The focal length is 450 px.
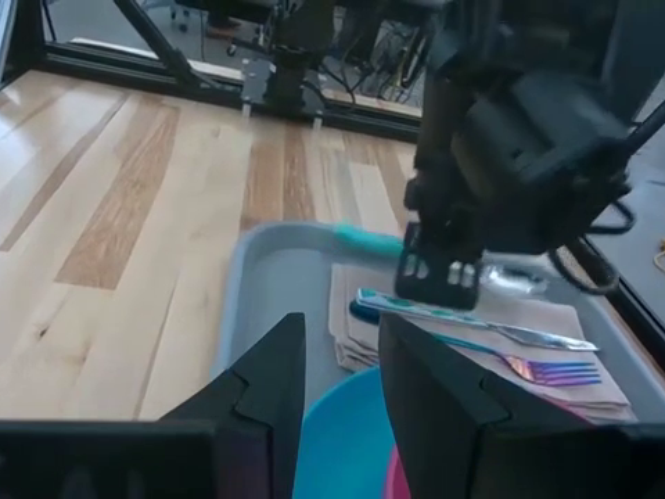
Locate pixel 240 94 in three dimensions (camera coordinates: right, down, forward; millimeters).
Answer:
(-136, -227, 657)

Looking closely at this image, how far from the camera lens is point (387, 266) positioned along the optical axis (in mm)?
442

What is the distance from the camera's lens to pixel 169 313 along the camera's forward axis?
1.085ft

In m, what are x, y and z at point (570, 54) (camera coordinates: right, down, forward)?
(0.113, -0.093, 0.222)

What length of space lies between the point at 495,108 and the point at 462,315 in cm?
22.9

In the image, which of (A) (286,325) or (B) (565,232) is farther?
(B) (565,232)

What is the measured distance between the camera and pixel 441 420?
0.071 meters

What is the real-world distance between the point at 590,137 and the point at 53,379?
319mm

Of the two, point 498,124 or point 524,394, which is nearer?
point 524,394

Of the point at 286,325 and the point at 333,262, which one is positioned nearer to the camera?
the point at 286,325

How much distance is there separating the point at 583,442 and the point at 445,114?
0.789ft

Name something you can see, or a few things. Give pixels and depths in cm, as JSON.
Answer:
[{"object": "tan napkin", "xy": [559, 319], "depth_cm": 45.2}, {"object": "teal-handled utensil", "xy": [489, 348], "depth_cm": 39.2}, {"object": "iridescent fork", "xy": [553, 370], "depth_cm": 39.3}]

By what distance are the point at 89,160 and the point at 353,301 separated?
12.56 inches

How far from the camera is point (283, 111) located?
666mm

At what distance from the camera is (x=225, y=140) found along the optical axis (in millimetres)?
573

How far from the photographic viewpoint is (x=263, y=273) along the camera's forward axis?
1.278 ft

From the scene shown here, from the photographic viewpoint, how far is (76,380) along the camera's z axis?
27.0cm

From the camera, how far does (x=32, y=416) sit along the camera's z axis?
0.246 m
